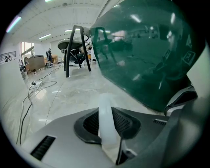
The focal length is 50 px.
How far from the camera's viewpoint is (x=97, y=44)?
445 millimetres

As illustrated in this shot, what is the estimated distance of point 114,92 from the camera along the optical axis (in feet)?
1.055

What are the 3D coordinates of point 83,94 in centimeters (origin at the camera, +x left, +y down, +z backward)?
(13.9, 6.9, -29.6)

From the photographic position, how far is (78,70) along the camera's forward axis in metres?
0.749

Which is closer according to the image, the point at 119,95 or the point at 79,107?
the point at 79,107

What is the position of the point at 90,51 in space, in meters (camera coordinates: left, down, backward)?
(0.621, -1.345, -1.835)

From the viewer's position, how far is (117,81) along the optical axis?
382mm

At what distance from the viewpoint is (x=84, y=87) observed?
35.5 centimetres

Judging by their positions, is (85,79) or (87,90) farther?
(85,79)

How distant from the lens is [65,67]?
2.478 feet

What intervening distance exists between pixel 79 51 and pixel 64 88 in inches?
49.10

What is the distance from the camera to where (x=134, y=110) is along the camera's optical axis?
0.207 m

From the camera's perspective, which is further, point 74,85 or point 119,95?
point 74,85

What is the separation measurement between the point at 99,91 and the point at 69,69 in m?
0.878

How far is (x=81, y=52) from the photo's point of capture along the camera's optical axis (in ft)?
3.665

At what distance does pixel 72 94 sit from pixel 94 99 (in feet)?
0.500

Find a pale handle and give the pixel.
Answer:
[106, 120]

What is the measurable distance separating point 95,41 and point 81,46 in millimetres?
255
